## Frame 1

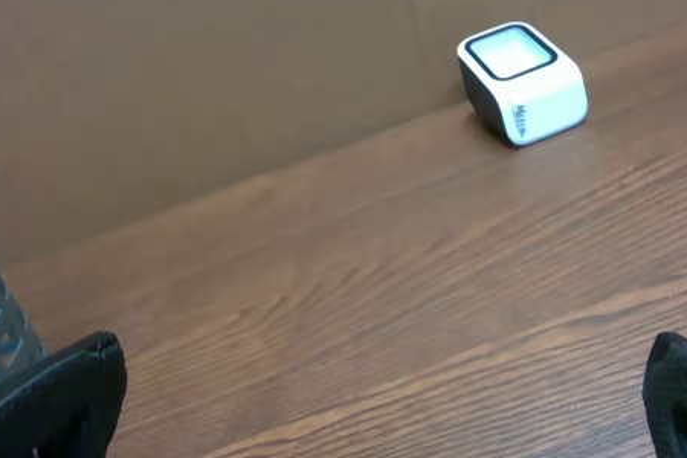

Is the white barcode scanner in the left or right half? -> right
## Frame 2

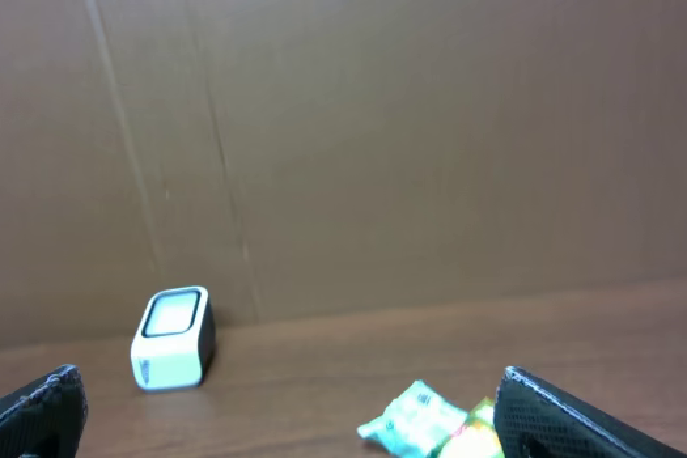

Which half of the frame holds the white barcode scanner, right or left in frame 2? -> left
